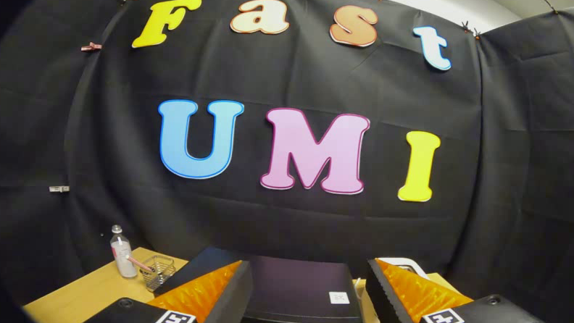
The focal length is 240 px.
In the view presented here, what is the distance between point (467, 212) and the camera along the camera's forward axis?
2.587 ft

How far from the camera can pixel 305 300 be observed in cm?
31.2

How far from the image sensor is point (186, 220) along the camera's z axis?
30.98 inches

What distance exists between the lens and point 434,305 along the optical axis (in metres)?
0.067

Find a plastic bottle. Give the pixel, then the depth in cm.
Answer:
(122,251), 49.3 cm

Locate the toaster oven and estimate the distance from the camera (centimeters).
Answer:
(296,316), 26.8 centimeters

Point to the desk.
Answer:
[70,305]

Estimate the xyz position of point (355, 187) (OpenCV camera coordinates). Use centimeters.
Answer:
(23.3, 10.4, 78.4)

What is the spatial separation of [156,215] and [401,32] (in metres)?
1.298

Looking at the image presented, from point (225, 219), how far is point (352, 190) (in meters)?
0.458

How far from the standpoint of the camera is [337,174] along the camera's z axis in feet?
2.575

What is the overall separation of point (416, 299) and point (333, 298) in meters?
0.302

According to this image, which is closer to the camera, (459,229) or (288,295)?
(288,295)

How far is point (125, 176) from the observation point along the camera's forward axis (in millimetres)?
769

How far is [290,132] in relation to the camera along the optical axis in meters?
0.784

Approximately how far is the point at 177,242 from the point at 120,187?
33.6 cm

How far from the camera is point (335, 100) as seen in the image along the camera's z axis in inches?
30.73

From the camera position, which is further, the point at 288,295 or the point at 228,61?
the point at 228,61

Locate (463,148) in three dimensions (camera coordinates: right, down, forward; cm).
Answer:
(72.3, -6.9, 78.4)
